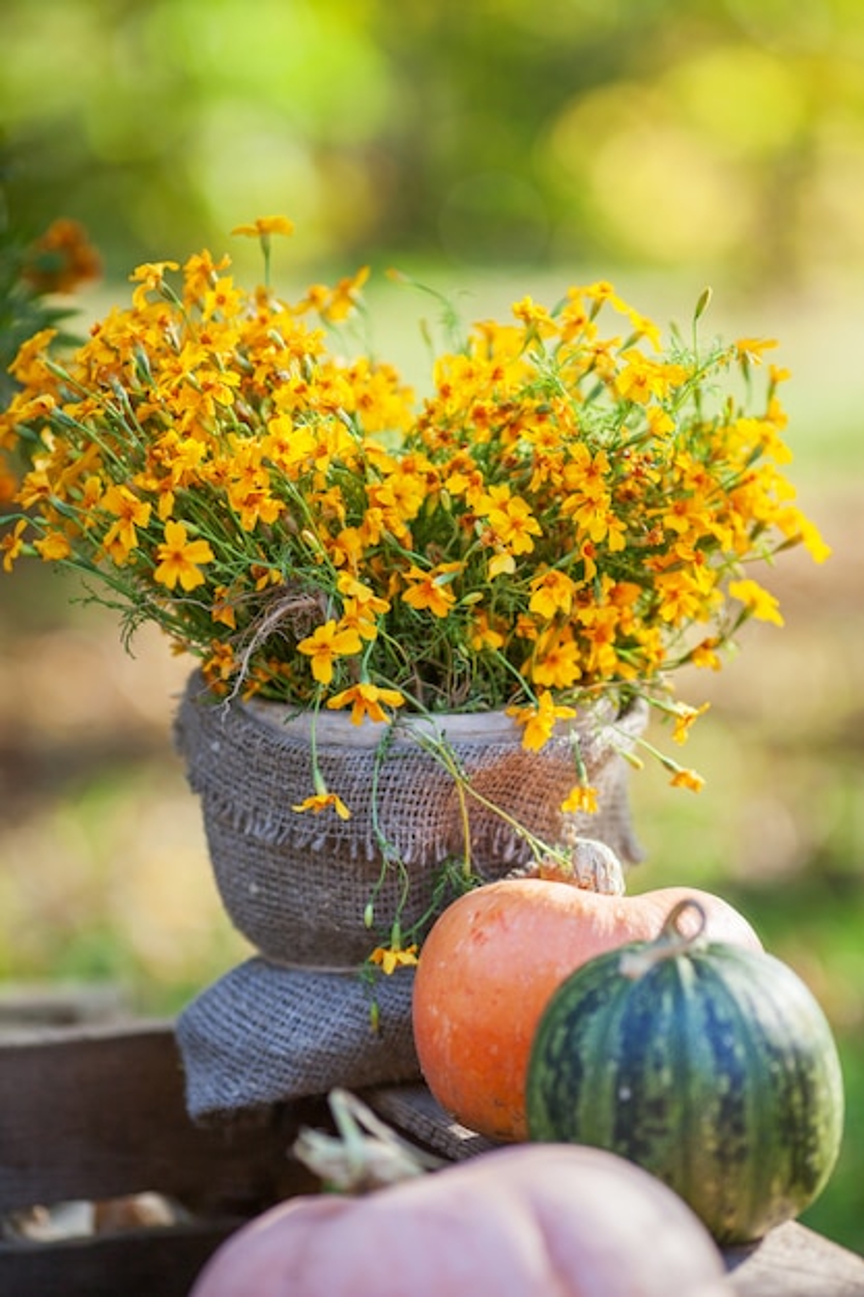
Seen from the camera, the yellow flower at (x=367, y=701) lies at a depth of 1.2m.
Measured point to point, the pumpkin stem at (x=359, y=1150) and the burlap fabric wrap at (x=342, y=871) are 0.3m apart.
The distance from the camera to the burlap fabric wrap at (x=342, y=871) is 1.3m.
The yellow flower at (x=367, y=701) and the surface at (x=599, y=1018) are 0.2m apart.
The range from the camera to the orange pumpkin at (x=521, y=978) is 1.2m.
Along the camera's viewing axis, the pumpkin stem at (x=359, y=1150) is 1.0m out.
Seen from the camera, the surface at (x=365, y=541) lies at a depth of 1.3m.
